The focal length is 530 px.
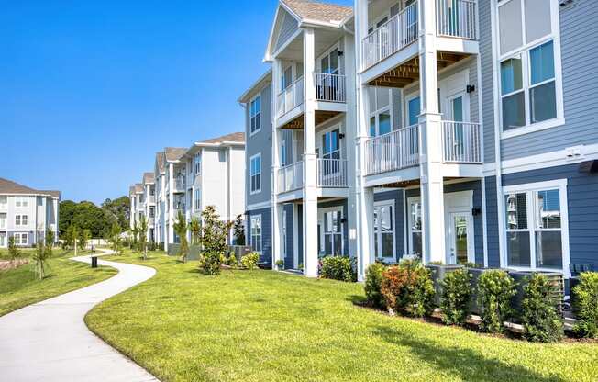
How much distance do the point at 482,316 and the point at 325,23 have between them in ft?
46.0

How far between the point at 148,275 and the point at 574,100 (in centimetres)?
1749

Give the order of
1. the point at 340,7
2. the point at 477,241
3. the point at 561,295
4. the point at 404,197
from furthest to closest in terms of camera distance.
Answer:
the point at 340,7 > the point at 404,197 > the point at 477,241 > the point at 561,295

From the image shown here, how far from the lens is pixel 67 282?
22797 millimetres

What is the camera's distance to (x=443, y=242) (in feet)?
42.7

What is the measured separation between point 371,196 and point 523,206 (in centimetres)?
528

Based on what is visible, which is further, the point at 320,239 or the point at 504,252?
the point at 320,239

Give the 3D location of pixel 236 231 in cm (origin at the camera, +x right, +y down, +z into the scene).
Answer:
(-408, 265, 3431)

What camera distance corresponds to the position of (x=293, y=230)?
82.8 ft

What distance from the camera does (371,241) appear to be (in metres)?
16.7

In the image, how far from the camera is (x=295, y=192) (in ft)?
70.5

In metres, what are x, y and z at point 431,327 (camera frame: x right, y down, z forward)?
(2.32, 2.38, 9.25)

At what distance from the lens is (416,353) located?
24.7 feet

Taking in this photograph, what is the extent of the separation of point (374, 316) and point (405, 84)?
29.9 feet

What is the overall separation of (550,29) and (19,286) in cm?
2943

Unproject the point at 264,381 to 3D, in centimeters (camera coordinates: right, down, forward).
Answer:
(-42, 232, 645)

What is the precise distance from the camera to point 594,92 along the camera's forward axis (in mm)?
10859

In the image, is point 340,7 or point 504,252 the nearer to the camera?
point 504,252

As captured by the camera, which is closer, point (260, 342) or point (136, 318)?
point (260, 342)

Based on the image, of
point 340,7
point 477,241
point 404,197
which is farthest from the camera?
point 340,7

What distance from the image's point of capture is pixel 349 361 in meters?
7.19

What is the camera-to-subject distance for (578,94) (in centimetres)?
1120

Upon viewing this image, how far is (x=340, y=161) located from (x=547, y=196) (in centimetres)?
955
